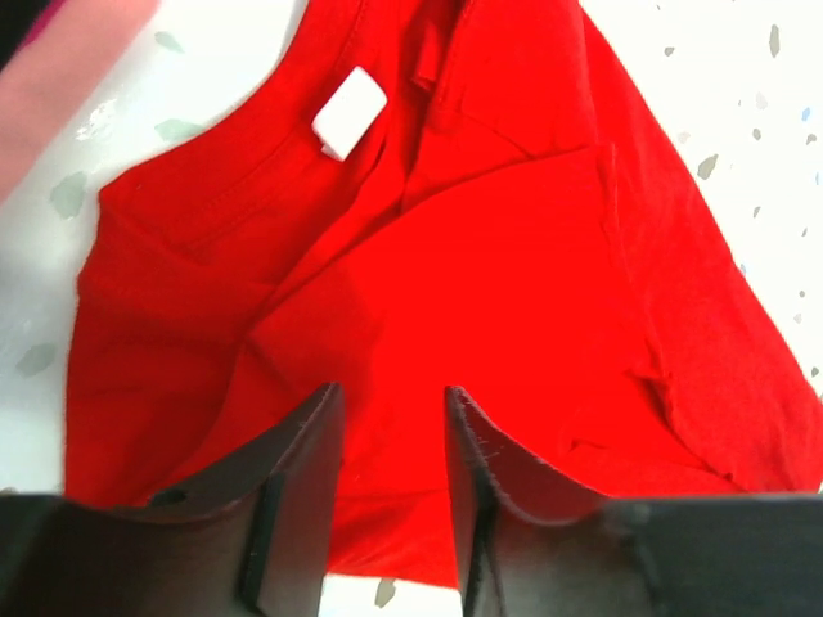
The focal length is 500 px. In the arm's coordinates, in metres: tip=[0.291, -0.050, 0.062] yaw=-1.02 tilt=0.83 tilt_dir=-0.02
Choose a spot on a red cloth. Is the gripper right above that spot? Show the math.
Red cloth: at (516, 244)
Where the gripper would land: (336, 361)
Gap right in the picture ≈ 0.079 m
Gap up in the picture ≈ 0.042 m
Picture right, in the arm's axes = (cos(yaw), sin(yaw)) = (cos(-1.02), sin(-1.02)) = (0.523, -0.852)
Picture up, in the arm's axes = (-sin(yaw), cos(yaw)) = (0.852, 0.523)
Move = gap right × picture right + gap up × picture up = 0.079 × (0.523, -0.852) + 0.042 × (0.852, 0.523) = (0.077, -0.045) m
New position = tip + move = (0.291, -0.050) + (0.077, -0.045) = (0.368, -0.095) m
Distance to move = √(0.077² + (-0.045)²) = 0.089 m
Lined up (within 0.02 m)? 0.089 ≥ 0.02, so no
